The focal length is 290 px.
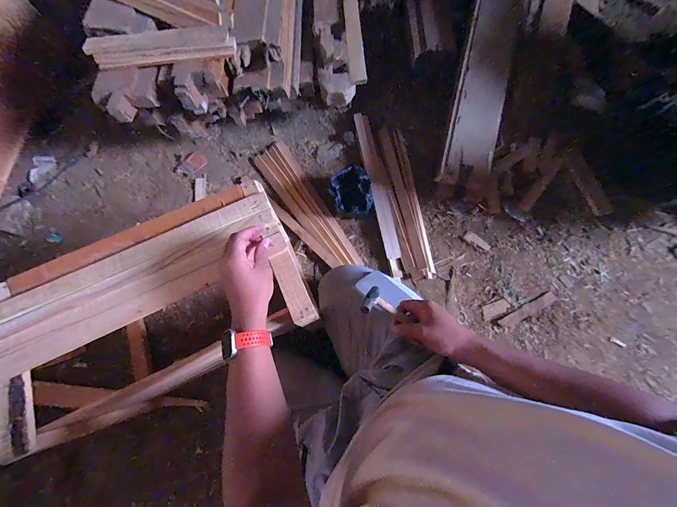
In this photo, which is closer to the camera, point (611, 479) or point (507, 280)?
point (611, 479)

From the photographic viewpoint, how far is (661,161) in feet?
2.607

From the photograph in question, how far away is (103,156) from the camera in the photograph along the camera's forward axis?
97.5 cm

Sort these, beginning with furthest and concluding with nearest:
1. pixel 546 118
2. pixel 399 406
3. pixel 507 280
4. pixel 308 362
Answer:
pixel 546 118
pixel 507 280
pixel 308 362
pixel 399 406

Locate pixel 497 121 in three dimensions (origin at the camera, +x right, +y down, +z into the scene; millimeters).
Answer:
(447, -372, 807)

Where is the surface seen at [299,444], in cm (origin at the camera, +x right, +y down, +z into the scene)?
(-6.6, 32.7, 49.1)

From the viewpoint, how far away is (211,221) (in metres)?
0.539

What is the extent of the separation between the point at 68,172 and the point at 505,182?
140.7 centimetres

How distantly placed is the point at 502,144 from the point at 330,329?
0.749 meters

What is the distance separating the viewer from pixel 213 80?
613 millimetres

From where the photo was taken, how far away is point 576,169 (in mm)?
922

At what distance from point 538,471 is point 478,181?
2.549 feet

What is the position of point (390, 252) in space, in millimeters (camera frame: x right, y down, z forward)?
(150, -2, 837)

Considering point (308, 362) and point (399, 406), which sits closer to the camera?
point (399, 406)

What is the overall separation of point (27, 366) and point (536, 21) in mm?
1646

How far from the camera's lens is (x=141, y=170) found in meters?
0.948

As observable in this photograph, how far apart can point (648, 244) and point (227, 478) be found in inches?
46.67

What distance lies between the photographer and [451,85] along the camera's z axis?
0.840m

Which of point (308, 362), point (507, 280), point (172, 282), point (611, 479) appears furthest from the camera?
point (507, 280)

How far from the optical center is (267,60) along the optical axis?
2.216 feet

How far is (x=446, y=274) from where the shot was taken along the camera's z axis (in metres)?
0.833

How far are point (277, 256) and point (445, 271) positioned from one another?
533 mm
